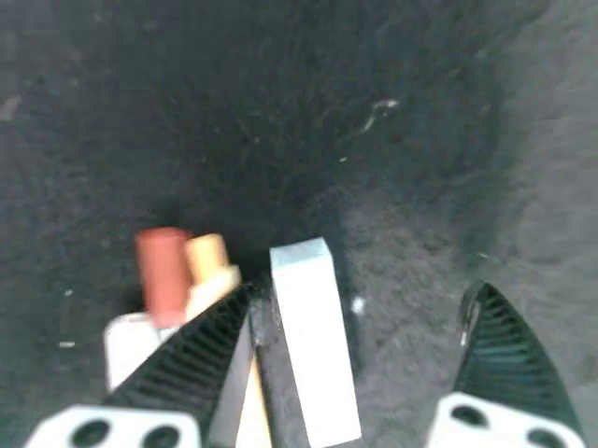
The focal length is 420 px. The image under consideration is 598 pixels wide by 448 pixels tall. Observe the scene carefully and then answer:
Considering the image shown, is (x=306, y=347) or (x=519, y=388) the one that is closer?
(x=519, y=388)

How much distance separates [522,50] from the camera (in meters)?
0.130

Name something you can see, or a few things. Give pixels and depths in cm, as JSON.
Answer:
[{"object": "red stick", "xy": [161, 266], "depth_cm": 12.1}, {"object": "tan stick", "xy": [207, 255], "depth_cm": 12.6}, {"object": "white block", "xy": [313, 346], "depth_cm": 13.0}]

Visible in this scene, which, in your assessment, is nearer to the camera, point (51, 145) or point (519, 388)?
point (519, 388)

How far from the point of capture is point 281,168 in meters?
0.128

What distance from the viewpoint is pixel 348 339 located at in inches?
5.87

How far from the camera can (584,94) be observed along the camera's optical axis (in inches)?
5.40

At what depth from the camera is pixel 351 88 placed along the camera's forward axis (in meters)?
0.125

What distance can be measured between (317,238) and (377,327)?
1.61 inches

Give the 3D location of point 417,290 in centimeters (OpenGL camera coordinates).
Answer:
(4.2, -2.5, -14.8)

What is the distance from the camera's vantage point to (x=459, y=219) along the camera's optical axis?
14.3 centimetres

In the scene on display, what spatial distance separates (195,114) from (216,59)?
0.016 metres

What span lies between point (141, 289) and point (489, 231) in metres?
0.117

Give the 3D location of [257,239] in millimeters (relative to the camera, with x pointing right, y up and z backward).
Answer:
(-13, -6, -133)

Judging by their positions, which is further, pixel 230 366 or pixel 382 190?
pixel 382 190

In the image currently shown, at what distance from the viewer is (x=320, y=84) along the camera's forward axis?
0.123 m

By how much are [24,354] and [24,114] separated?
2.92 inches

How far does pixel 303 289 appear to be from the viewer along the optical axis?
124 mm
